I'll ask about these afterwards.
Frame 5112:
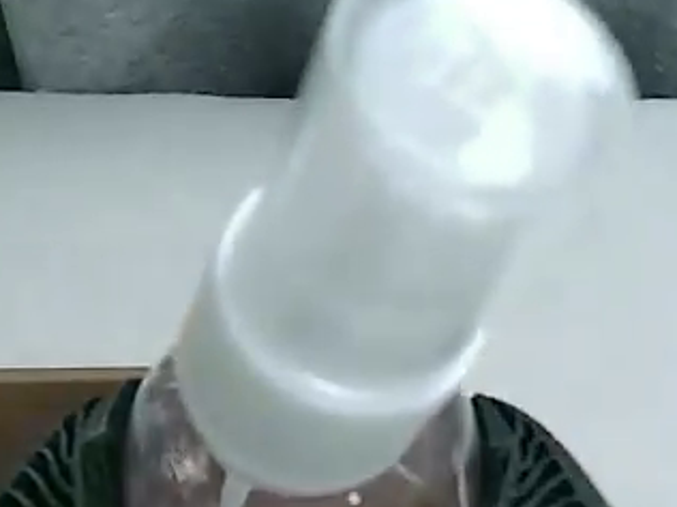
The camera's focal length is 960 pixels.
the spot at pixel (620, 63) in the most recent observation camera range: 382mm.
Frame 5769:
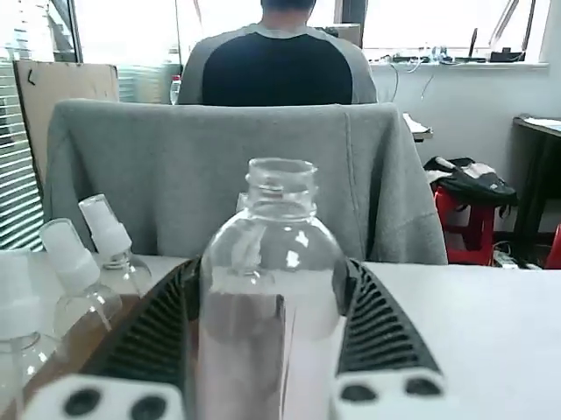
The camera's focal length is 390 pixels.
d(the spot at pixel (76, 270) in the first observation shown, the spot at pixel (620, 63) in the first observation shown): 220mm.
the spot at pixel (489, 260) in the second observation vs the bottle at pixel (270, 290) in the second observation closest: The bottle at pixel (270, 290) in the second observation.
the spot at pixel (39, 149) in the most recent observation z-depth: 819mm.
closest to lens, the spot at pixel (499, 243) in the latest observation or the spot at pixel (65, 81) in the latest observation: The spot at pixel (65, 81) in the latest observation.
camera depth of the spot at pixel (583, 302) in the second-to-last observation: 314mm.
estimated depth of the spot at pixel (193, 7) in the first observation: 386mm.
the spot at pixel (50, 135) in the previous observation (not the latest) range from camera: 396mm.
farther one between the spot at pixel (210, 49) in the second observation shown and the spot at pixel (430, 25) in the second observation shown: The spot at pixel (430, 25) in the second observation shown.
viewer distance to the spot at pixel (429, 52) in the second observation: 2002mm.
